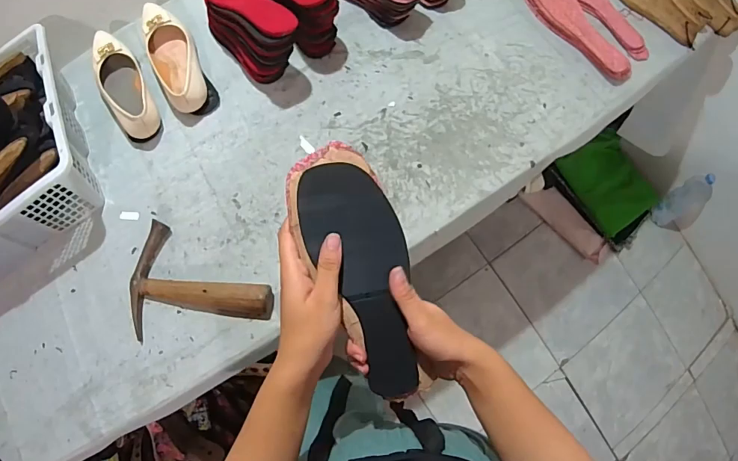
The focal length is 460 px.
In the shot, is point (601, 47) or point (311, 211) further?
point (601, 47)

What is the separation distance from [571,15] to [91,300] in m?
0.938

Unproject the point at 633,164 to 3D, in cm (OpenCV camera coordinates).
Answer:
(89.9, -22.0, 136.6)

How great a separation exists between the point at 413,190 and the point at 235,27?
0.364 meters

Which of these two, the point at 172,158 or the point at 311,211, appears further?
the point at 172,158

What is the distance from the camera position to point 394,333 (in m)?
0.397

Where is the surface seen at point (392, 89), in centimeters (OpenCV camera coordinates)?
(3.9, -22.1, 70.1)

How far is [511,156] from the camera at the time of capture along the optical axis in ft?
2.179

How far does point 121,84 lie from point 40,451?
2.029ft

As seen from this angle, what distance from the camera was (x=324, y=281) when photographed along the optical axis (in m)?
0.363

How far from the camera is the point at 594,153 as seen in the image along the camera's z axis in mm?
1346

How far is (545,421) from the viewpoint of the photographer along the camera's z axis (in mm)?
376

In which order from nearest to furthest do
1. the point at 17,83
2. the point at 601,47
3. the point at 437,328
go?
1. the point at 437,328
2. the point at 17,83
3. the point at 601,47

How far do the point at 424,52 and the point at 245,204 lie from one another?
1.269ft

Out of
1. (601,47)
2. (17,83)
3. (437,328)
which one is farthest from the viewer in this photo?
(601,47)

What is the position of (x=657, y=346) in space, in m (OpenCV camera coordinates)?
(0.961, 0.378, 1.272)

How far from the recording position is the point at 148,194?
640mm

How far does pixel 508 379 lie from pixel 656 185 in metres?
1.365

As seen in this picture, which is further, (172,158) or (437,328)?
(172,158)

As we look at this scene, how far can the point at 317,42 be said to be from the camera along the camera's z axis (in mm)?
699

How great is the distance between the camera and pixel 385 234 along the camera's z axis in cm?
38.4

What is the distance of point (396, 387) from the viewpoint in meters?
0.415

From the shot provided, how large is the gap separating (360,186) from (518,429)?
0.256 metres
